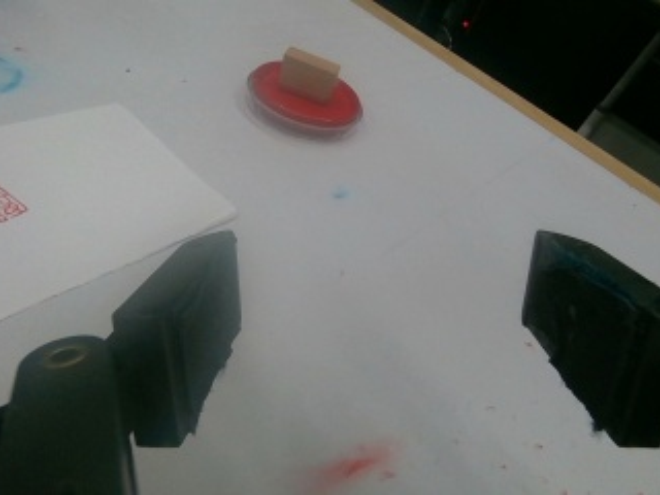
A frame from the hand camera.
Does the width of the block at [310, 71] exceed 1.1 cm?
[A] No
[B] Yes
B
